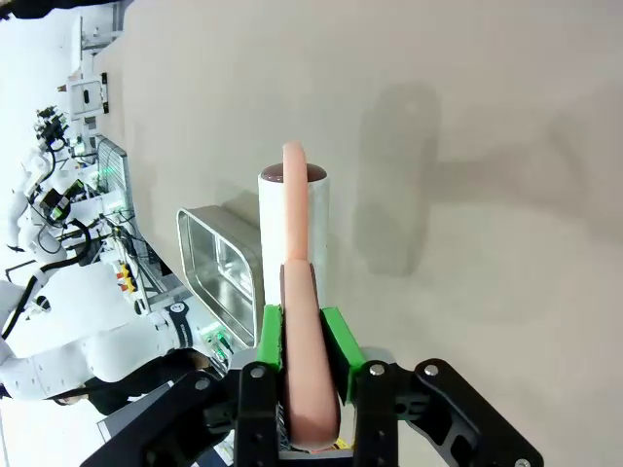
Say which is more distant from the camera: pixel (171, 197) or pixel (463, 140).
pixel (171, 197)
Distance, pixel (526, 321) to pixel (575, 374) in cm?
5.2 centimetres
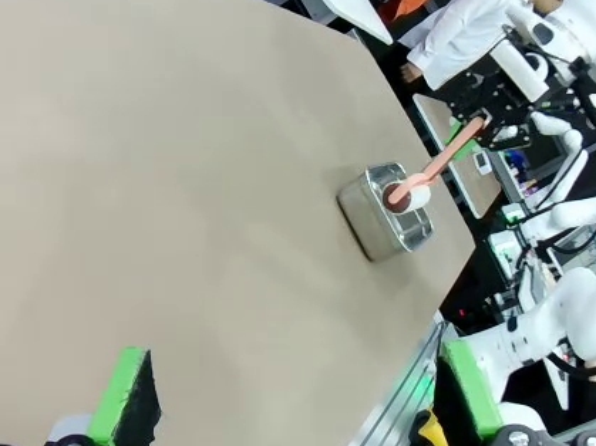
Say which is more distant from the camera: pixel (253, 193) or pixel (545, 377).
pixel (545, 377)
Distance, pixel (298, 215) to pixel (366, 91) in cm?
57.5 centimetres
